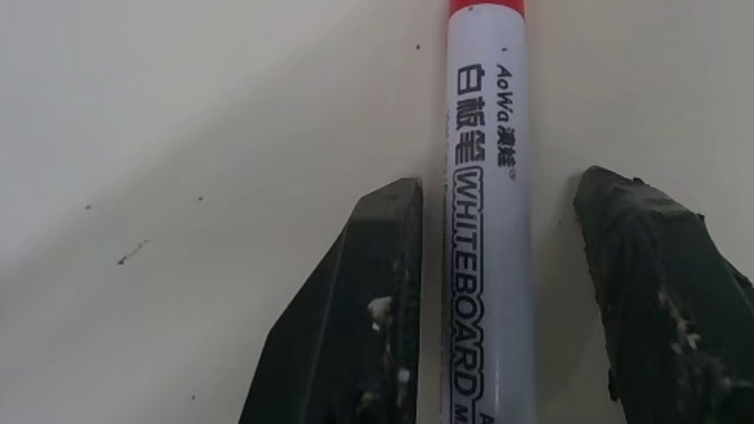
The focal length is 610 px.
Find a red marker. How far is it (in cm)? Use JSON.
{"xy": [490, 174], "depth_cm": 9.5}
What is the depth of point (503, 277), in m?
0.09
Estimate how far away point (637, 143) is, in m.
0.11
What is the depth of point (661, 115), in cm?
11.0
